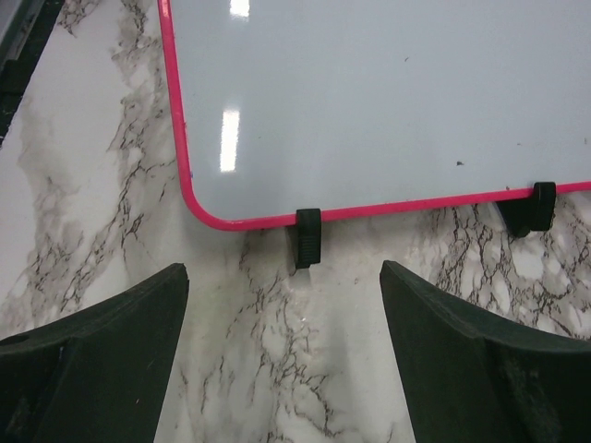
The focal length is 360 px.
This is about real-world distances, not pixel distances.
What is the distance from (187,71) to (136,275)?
120 mm

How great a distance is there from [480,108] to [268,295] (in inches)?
6.72

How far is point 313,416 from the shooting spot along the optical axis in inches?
7.55

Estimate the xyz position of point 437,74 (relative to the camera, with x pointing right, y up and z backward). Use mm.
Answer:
(82, 87, -211)

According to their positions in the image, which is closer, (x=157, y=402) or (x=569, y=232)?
(x=157, y=402)

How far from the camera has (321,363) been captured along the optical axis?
203 mm

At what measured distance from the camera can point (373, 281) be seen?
0.23m

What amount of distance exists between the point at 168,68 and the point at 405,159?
137 mm

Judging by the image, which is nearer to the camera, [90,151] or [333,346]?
[333,346]

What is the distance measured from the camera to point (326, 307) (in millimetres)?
217

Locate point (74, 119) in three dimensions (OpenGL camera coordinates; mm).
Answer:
(-160, 74, -257)

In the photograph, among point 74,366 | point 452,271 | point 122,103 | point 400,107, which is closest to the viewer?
point 74,366

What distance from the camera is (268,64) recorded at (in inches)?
7.57

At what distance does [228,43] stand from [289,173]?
7.5 cm

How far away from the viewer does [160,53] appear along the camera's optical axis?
290 millimetres

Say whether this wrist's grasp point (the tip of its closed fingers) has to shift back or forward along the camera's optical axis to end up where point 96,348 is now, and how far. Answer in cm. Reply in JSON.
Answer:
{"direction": "back", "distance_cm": 6.7}

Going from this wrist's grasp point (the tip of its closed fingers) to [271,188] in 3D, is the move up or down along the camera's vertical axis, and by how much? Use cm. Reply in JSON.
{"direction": "up", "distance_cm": 3.8}

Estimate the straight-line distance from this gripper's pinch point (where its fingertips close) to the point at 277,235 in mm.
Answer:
85

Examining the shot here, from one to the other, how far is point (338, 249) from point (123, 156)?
0.523ft

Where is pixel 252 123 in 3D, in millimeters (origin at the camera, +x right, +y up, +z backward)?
(-24, 53, -193)

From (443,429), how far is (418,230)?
0.550 feet

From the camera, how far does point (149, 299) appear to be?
0.366 feet

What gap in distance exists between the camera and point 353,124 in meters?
0.20

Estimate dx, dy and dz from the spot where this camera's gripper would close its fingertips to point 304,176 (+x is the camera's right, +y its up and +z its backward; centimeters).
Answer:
(1.0, 4.5, -5.0)

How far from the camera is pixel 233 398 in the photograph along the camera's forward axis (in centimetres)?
19.2

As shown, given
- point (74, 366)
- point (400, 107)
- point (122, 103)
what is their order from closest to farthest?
point (74, 366), point (400, 107), point (122, 103)

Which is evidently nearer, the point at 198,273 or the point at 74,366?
the point at 74,366
